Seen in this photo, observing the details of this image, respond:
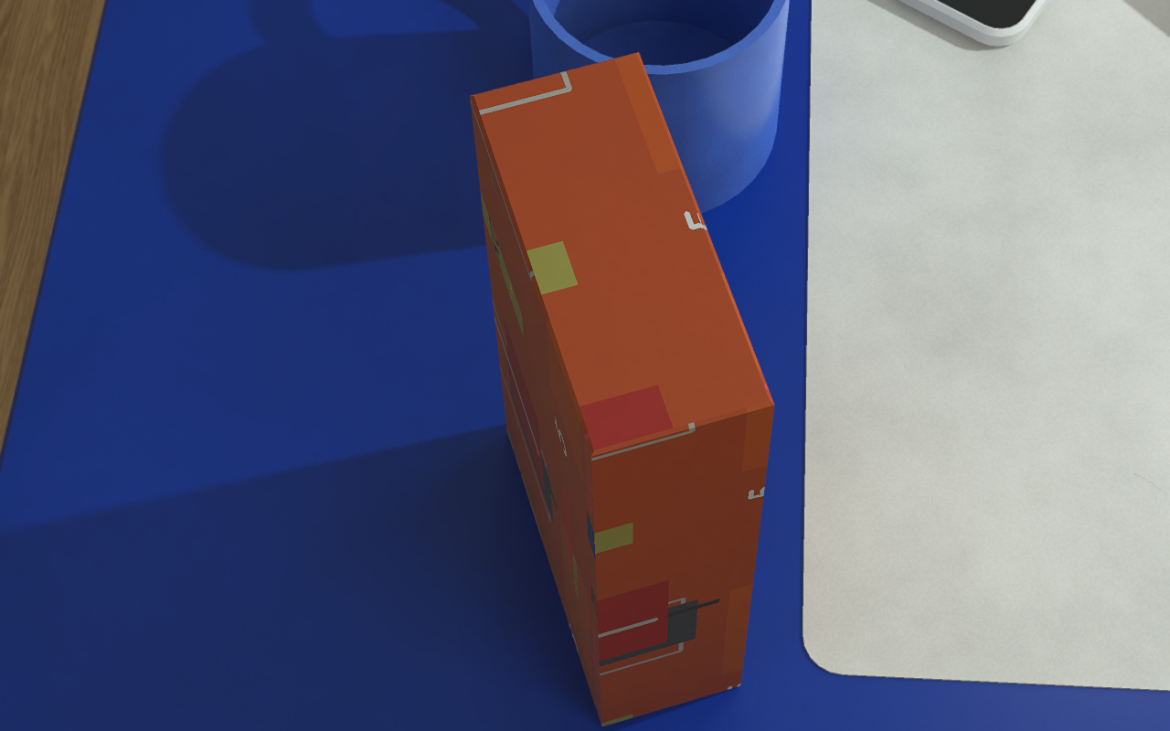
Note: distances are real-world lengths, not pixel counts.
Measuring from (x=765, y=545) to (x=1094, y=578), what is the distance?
0.09 meters

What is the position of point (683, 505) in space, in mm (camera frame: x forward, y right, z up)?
(499, 22, -31)

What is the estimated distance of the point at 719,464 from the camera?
485 mm

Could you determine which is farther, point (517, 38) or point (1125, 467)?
point (517, 38)

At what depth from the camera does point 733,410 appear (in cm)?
46.6

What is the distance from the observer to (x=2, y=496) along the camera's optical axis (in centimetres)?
64.8

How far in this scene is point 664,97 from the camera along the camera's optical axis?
630 mm

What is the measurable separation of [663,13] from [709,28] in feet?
0.05

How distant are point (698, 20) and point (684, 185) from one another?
0.23 meters

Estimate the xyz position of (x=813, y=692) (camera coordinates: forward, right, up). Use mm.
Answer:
(616, 62, -89)

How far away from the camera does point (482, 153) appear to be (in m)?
0.51

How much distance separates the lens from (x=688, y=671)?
594 millimetres

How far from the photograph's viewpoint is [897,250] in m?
0.68

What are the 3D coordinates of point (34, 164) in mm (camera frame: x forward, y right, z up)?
(1826, -445, 163)

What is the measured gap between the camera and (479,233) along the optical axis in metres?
0.69

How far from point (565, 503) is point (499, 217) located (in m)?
0.07

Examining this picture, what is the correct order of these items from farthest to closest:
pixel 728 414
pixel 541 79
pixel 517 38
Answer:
pixel 517 38 > pixel 541 79 > pixel 728 414

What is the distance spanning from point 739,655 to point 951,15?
0.23 m

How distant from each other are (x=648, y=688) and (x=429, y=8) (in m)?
0.25

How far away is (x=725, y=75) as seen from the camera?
629mm

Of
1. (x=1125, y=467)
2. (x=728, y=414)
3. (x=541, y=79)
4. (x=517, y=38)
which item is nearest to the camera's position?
(x=728, y=414)

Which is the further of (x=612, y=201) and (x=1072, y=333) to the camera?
(x=1072, y=333)

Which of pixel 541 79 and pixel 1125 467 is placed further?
pixel 1125 467
